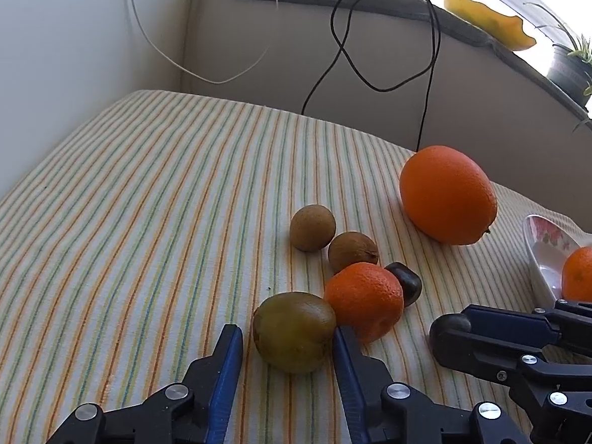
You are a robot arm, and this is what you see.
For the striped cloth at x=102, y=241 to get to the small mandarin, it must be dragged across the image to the right.
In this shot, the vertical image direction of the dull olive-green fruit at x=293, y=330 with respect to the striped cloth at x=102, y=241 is down.
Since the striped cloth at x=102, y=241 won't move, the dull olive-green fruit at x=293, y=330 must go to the left in the image to meet it.
